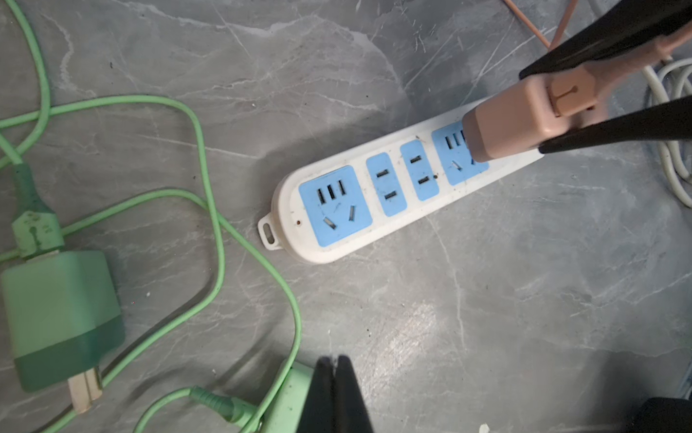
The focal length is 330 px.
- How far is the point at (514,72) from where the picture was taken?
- 27 centimeters.
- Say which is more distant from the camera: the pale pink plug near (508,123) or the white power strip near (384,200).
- The white power strip.
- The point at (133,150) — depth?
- 17 centimeters.
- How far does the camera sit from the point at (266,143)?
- 20 centimeters.
